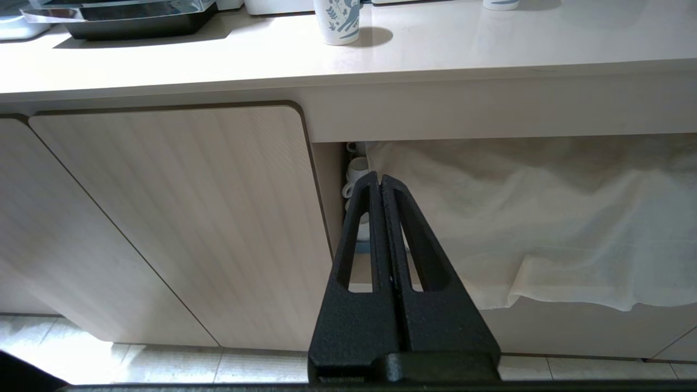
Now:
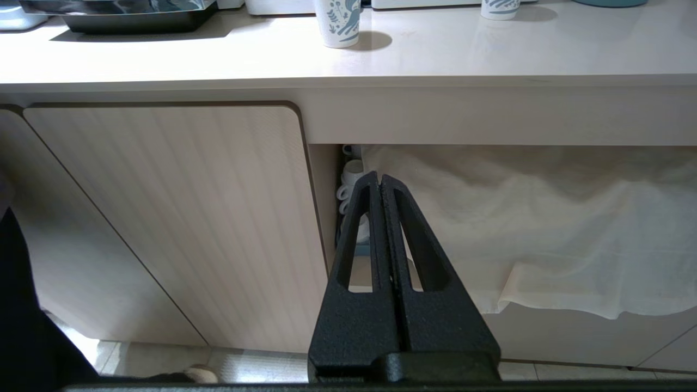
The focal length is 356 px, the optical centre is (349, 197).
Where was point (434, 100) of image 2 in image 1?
[438, 95]
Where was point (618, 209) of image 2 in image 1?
[629, 200]
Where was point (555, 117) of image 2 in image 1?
[561, 108]
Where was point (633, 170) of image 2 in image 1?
[644, 159]
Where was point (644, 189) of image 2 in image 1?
[656, 178]
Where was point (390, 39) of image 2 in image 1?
[391, 34]
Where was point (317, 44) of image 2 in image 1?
[317, 42]
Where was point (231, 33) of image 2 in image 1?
[231, 34]
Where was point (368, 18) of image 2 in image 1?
[368, 14]
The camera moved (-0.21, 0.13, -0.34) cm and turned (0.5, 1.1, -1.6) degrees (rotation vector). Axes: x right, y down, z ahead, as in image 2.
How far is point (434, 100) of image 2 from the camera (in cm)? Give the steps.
In image 1: (438, 95)
Lens distortion: small
Without the rotation = (438, 95) rotated by (-0.5, -1.1, 1.6) degrees = (433, 101)
Shift in x = 433 - 434 = -1 px, too small to triangulate
Estimated depth ≈ 45.5 cm
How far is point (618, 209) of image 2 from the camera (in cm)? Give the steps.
In image 1: (629, 200)
Lens distortion: small
Without the rotation = (629, 200) rotated by (-0.5, -1.1, 1.6) degrees = (618, 211)
Shift in y = 211 - 209 = 2 px, too small to triangulate
Estimated depth ≈ 68.4 cm
